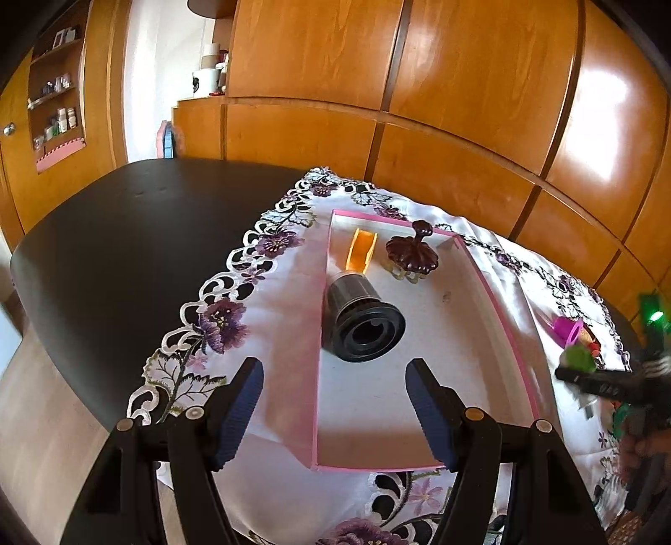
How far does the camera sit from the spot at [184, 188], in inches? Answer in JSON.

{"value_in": 16.3}

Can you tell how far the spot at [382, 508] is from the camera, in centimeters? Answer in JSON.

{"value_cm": 12.8}

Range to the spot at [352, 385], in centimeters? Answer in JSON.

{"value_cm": 19.1}

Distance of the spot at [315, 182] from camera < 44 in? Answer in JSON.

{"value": true}

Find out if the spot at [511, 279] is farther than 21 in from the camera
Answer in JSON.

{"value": false}

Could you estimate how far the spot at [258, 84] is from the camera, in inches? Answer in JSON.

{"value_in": 16.8}

